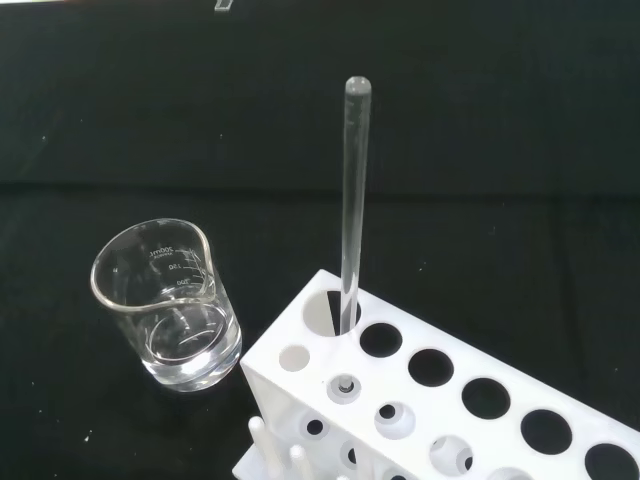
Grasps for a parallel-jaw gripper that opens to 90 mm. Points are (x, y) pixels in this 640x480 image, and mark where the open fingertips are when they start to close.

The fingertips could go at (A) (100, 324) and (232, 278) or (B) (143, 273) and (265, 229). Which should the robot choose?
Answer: A

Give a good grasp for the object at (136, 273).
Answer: [[92, 330], [233, 260]]

